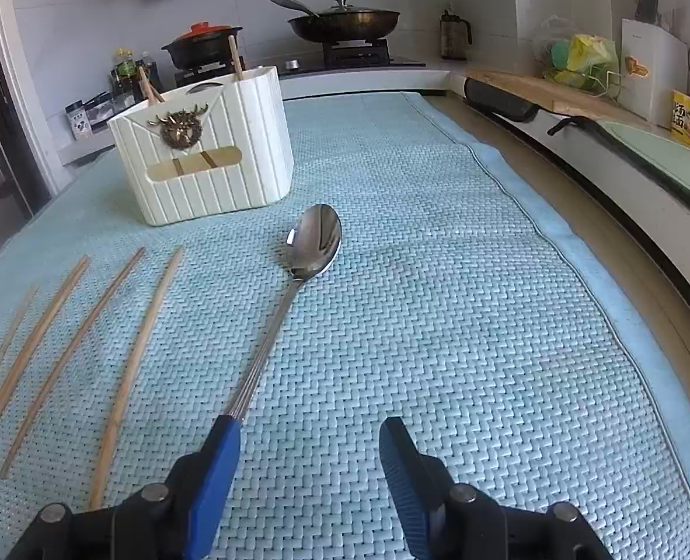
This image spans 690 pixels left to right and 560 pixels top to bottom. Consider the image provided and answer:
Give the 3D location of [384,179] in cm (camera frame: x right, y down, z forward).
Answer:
(4.2, -10.6, 36.8)

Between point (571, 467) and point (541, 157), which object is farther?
point (541, 157)

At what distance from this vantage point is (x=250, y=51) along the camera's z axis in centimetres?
111.3

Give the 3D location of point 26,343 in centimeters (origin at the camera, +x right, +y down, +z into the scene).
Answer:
(-27.0, 4.4, 21.3)

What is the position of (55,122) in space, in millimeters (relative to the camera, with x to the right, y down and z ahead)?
(-783, -486, 693)

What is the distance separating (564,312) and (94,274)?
0.391m

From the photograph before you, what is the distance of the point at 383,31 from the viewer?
843 mm

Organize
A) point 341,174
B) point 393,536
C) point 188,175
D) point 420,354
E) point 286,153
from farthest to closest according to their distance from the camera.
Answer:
point 341,174, point 286,153, point 188,175, point 420,354, point 393,536

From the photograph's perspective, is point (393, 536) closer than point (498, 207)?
Yes

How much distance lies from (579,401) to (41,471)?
0.996ft

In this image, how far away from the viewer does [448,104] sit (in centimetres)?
67.0

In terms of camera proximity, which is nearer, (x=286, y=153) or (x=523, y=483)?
(x=523, y=483)

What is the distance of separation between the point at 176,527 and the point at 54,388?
20.0cm

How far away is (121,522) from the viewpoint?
0.166ft

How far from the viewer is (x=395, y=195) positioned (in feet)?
1.106

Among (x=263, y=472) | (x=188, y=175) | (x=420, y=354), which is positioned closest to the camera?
(x=263, y=472)

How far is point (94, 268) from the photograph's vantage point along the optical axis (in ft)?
0.962

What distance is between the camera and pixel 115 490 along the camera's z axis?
0.414ft

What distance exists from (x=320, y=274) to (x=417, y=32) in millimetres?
1296

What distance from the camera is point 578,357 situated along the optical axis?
174mm

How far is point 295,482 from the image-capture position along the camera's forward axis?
135 millimetres

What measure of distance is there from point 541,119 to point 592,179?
128mm

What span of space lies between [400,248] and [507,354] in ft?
0.365
